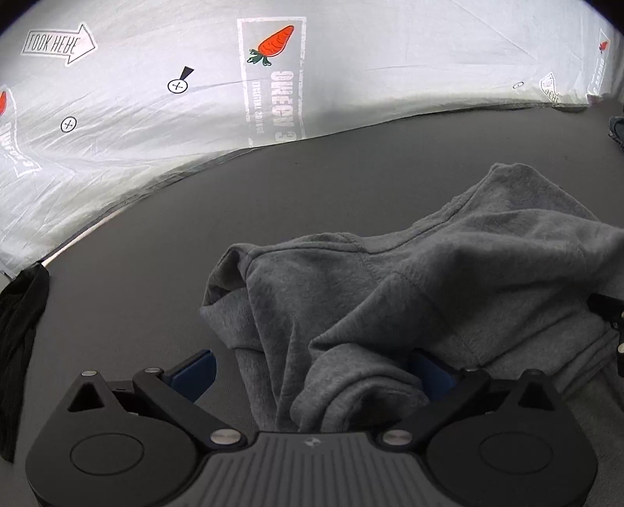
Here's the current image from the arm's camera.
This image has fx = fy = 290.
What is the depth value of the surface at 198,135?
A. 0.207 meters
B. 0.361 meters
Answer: B
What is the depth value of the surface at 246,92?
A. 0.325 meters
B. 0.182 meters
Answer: A
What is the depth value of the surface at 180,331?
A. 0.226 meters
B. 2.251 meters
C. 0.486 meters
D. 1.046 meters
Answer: A
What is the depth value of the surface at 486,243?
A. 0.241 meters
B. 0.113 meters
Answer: B
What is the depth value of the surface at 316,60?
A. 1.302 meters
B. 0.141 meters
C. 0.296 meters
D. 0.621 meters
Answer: C
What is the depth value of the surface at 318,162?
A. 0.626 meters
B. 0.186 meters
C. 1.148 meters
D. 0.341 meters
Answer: D
